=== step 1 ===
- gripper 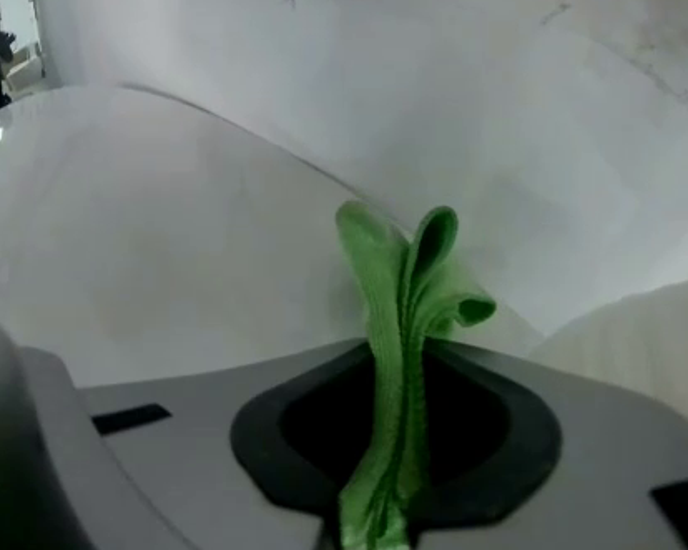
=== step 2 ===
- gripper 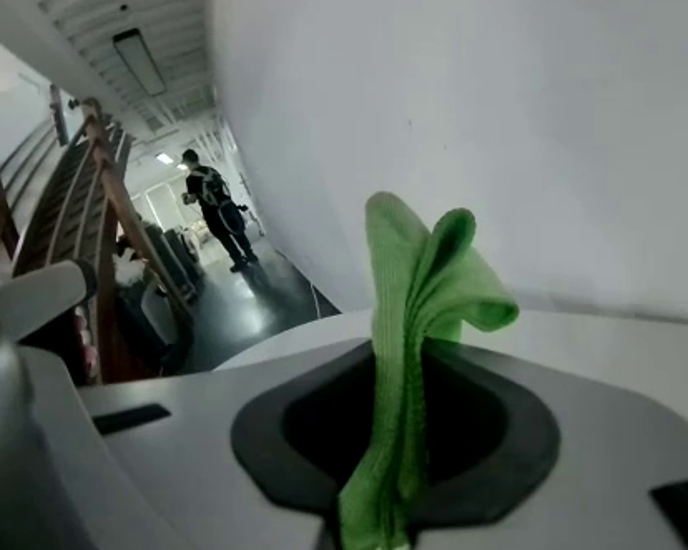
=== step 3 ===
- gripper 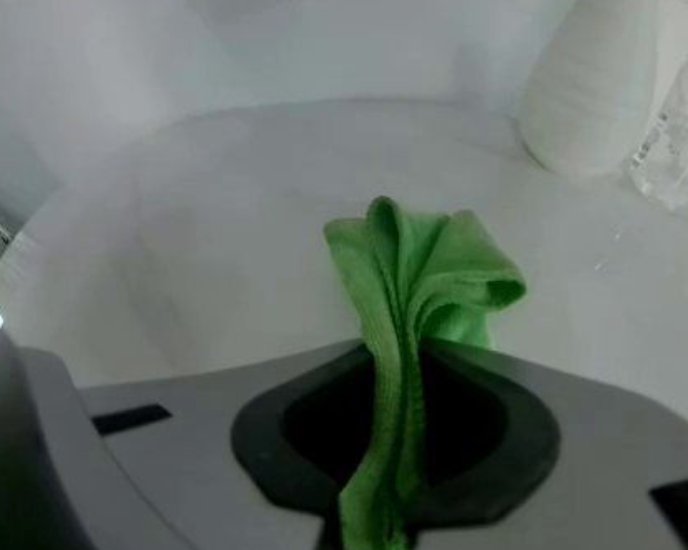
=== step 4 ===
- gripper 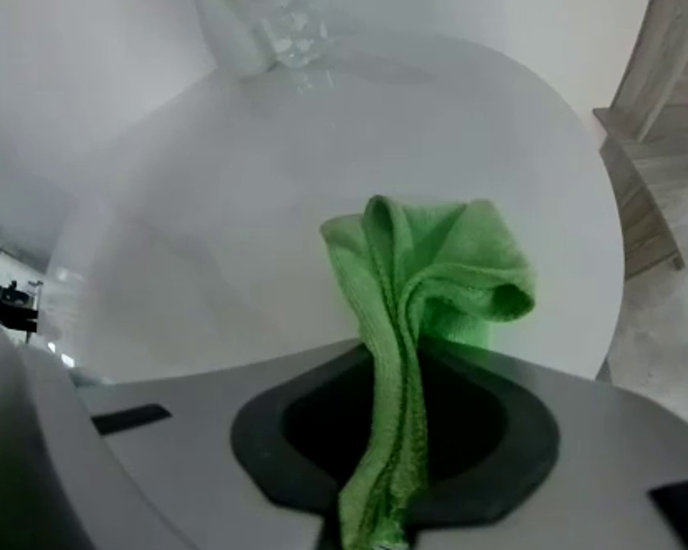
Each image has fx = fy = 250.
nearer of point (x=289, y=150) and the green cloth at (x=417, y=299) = green cloth at (x=417, y=299)
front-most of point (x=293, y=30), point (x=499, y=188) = point (x=499, y=188)
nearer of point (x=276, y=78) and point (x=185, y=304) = point (x=185, y=304)
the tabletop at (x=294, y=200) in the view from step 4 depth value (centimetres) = 17.9
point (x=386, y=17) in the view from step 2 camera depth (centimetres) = 20.8
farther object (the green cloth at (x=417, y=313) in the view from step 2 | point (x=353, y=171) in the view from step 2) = point (x=353, y=171) in the view from step 2
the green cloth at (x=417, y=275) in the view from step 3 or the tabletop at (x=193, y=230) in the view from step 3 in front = green cloth
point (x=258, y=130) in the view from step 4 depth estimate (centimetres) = 23.4
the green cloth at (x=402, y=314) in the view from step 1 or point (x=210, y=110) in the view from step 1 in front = green cloth at (x=402, y=314) in the view from step 1
